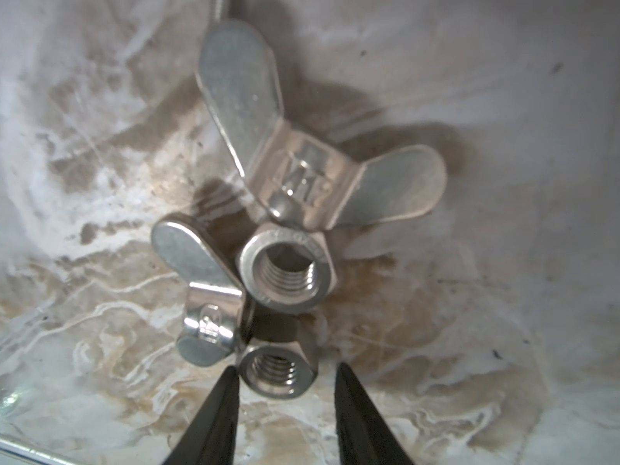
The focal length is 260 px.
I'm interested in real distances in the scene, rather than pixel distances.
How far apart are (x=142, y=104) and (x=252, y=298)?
0.055m

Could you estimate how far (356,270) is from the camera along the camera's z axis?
0.078 metres

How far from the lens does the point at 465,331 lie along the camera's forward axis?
0.085 metres

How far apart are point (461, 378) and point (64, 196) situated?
13.9 centimetres

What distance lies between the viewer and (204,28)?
0.054 meters

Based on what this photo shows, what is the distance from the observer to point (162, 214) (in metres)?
0.074

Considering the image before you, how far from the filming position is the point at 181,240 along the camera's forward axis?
0.203 feet

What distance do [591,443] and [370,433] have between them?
0.097m

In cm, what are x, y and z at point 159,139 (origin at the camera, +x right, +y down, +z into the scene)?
(-3.9, -2.3, 6.4)

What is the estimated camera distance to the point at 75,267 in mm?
83

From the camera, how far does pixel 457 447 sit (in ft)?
0.362

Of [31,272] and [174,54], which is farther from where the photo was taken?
[31,272]

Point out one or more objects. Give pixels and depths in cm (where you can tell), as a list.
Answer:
- larger wing nut (307, 169)
- small wing nut (202, 289): 6.9 cm
- hex nut (278, 372): 8.8 cm

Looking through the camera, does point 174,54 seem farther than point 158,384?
No

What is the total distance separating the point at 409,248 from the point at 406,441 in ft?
0.279

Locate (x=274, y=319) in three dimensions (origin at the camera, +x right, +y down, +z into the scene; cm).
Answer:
(-1.2, 2.6, 8.4)

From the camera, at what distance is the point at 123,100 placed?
6.1cm

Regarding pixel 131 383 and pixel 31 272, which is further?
pixel 131 383
